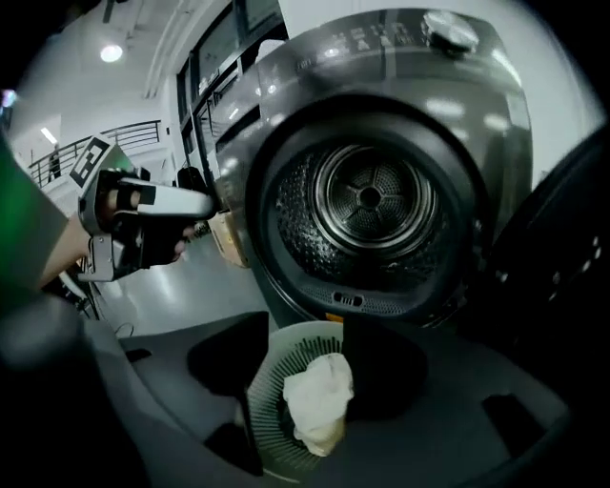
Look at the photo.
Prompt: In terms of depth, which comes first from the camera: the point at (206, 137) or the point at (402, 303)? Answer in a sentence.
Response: Weighing the point at (206, 137) against the point at (402, 303) for camera distance, the nearer is the point at (402, 303).

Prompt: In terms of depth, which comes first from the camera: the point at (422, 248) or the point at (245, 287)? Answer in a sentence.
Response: Weighing the point at (422, 248) against the point at (245, 287) for camera distance, the nearer is the point at (422, 248).

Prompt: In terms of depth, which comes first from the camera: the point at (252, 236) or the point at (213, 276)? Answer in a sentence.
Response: Weighing the point at (252, 236) against the point at (213, 276) for camera distance, the nearer is the point at (252, 236).

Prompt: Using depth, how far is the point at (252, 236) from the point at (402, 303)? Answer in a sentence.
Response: The actual distance between the point at (252, 236) and the point at (402, 303) is close to 0.393m.

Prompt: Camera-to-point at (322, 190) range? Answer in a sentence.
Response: Seen from the camera, the point at (322, 190) lies at a depth of 0.689m.

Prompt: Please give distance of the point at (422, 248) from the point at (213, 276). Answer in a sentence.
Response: The real-world distance between the point at (422, 248) and the point at (213, 276) is approximately 1.513m.

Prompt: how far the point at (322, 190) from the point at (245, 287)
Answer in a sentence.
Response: The distance separating the point at (322, 190) and the point at (245, 287) is roughly 0.827m.

